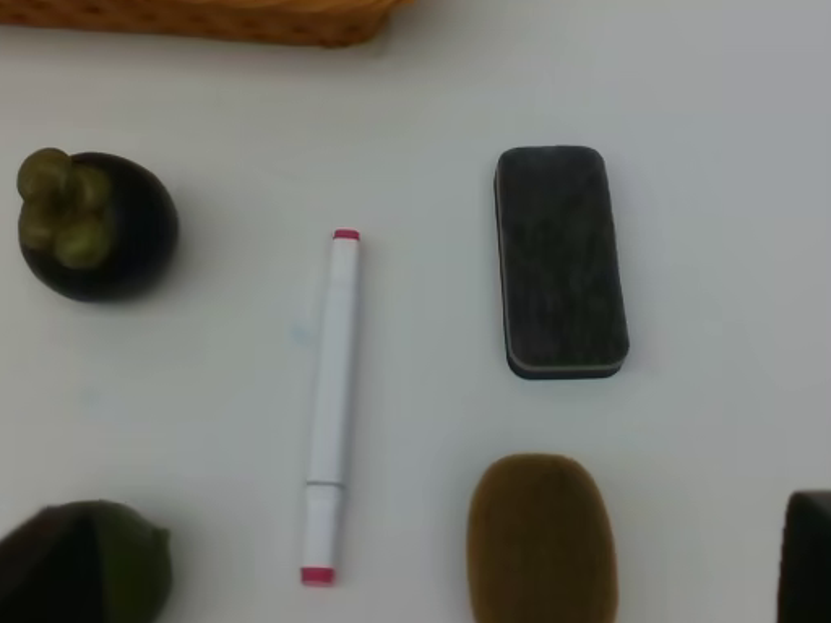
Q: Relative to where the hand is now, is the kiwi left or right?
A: right
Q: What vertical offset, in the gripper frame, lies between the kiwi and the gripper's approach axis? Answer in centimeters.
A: down by 14.0 centimetres
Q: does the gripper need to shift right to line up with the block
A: yes
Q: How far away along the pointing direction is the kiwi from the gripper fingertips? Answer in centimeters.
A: ~18.3 centimetres
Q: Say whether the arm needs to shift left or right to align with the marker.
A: left
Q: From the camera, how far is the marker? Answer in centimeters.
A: ~40.1 centimetres
